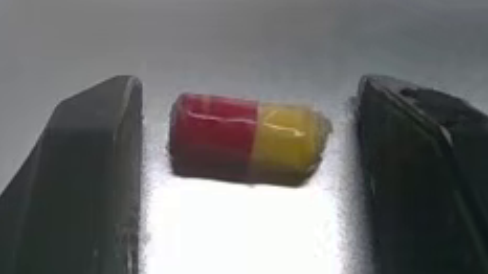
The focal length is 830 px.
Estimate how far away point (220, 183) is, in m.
0.102
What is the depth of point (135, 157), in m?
0.091
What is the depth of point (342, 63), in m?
0.109
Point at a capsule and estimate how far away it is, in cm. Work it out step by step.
Position in the image: (225, 139)
Edge pixels: (171, 132), (323, 149)
Size in pixels = √((323 - 171)² + (149 - 132)²) = 153 px
Real size ≈ 1.8 cm
Depth = focal length × real size / size in pixels = 830 × 1.8 / 153 = 9.8 cm
